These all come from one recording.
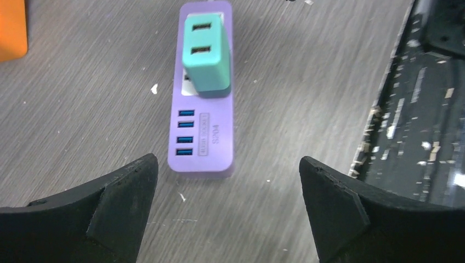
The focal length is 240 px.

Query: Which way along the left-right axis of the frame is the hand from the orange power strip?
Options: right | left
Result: right
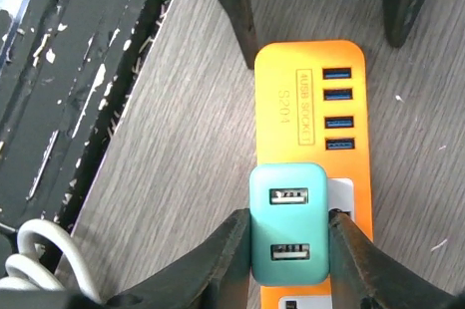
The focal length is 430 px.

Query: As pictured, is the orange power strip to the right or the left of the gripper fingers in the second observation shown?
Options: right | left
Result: right
